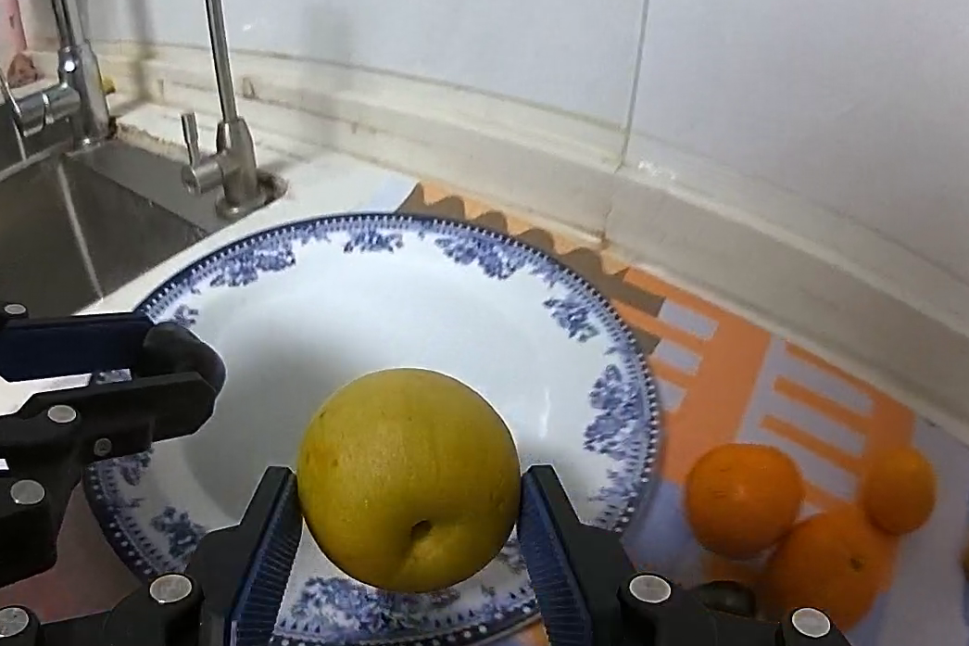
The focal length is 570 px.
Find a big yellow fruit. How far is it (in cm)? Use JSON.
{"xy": [408, 463], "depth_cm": 10.4}
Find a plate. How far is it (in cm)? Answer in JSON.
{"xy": [309, 304], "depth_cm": 25.2}
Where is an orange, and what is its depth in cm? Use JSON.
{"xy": [742, 492], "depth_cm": 14.2}
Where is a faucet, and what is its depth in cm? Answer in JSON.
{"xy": [227, 166], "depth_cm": 33.8}
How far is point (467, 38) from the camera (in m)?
0.300
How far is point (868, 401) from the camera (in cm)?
19.6
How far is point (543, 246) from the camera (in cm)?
28.3
